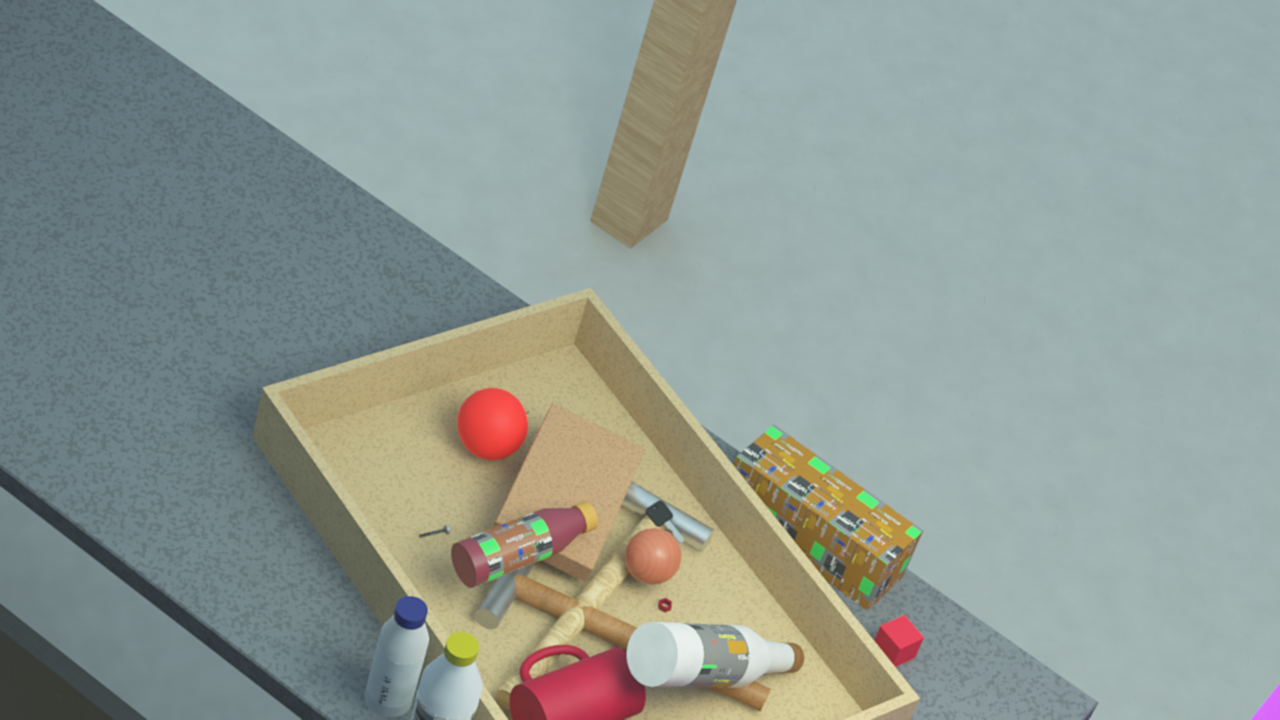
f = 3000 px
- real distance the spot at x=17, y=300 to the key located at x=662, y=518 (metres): 0.71
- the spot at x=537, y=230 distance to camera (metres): 4.77
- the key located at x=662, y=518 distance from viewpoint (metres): 3.05
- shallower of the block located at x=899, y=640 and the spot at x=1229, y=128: block located at x=899, y=640
